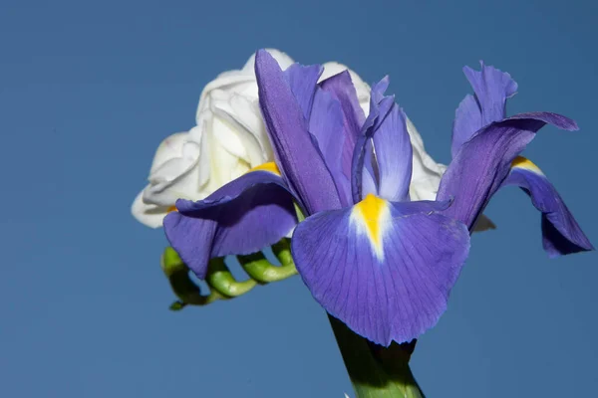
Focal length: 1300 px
[request] depth check: the cream-colored bloom at column 239, row 145 vs the purple petal with ruffled edge at column 381, row 265, which is farther
[reply] My answer is the cream-colored bloom.
[request] Does a 0.07 m opening suffice to grasp the purple petal with ruffled edge at column 381, row 265 across its width?
[reply] yes
[request] i need the depth for the flower bunch
[reply] 0.233 m or so.
